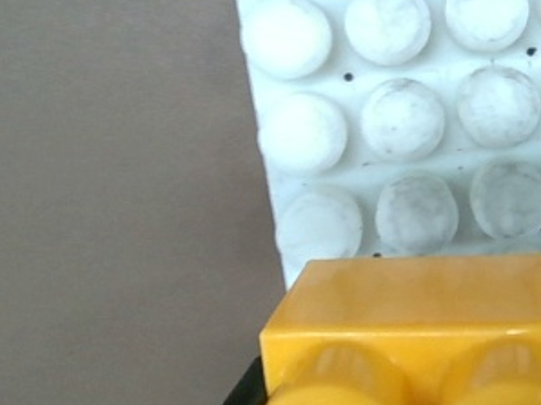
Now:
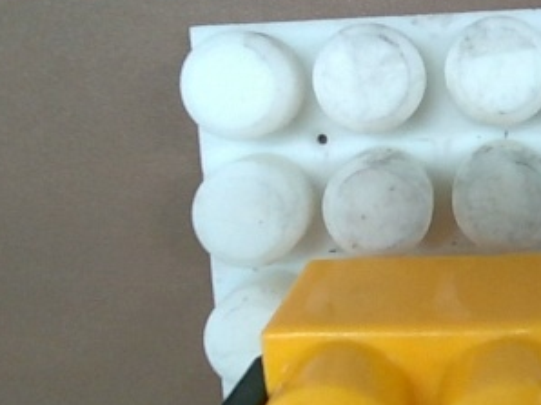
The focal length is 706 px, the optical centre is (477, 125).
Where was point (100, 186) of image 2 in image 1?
[169, 132]
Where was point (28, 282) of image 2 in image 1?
[115, 217]
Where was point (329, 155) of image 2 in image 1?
[356, 88]
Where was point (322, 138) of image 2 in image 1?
[348, 76]
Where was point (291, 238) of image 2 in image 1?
[337, 152]
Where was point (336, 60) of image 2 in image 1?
[364, 10]
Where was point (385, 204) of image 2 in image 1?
[410, 118]
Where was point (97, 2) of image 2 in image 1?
out of view
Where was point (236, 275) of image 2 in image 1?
[290, 191]
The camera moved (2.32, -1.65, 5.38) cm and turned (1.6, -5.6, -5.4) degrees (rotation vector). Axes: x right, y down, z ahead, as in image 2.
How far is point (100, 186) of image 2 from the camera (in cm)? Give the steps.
In image 1: (169, 132)
Lens distortion: small
Without the rotation = (169, 132) rotated by (-1.6, 5.6, 5.4) degrees = (248, 126)
Disparity in x = 248 − 100 = 148 px
Pixels from centre = 248 − 477 = -229 px
Depth = (focal length × move right − pixels from centre × move ahead) / disparity = (706 × 2.32 − (-229) × 5.38) / 148 = (1637.92 − (-1232.02)) / 148 = 2869.94 / 148 = 19.4 cm
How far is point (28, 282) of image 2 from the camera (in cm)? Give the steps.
In image 1: (115, 217)
Lens distortion: too large to triangulate
Depth ≈ 19.4 cm
